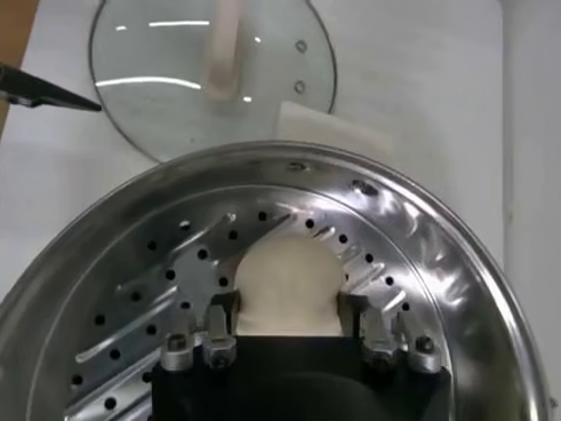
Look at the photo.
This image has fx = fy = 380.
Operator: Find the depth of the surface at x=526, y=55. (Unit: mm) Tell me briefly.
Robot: 511 mm, roughly.
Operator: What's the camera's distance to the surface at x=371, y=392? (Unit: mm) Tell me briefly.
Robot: It's roughly 133 mm from the lens.
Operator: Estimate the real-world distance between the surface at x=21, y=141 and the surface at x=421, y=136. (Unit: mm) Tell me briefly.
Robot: Just about 458 mm.
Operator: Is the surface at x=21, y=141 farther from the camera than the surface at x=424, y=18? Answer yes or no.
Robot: no
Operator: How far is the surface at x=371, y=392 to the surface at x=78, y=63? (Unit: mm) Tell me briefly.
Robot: Approximately 436 mm.
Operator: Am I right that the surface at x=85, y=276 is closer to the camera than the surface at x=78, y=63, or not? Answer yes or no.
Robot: yes
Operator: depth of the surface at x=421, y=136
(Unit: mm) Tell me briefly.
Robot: Depth: 478 mm.
